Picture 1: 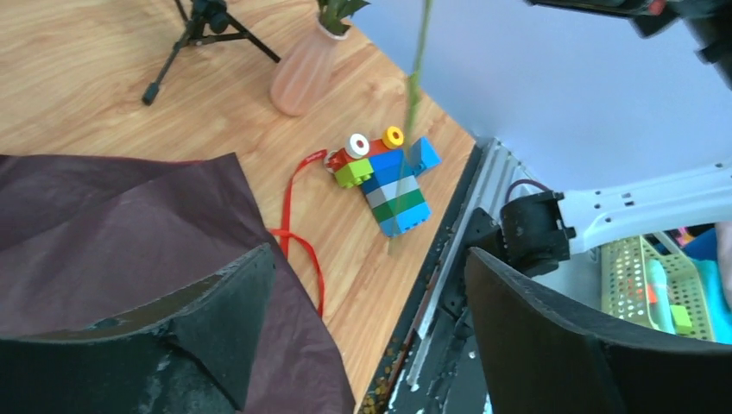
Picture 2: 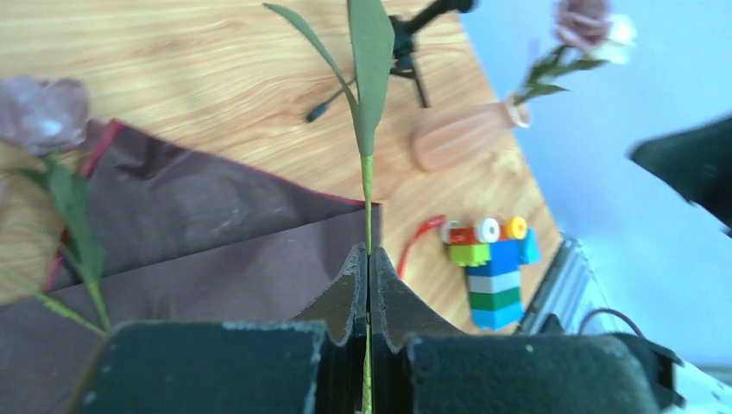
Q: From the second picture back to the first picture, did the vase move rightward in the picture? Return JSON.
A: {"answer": "no"}
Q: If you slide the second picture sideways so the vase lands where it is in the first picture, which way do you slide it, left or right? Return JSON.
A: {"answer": "left"}
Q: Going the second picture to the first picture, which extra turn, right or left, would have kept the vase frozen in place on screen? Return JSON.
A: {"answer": "left"}
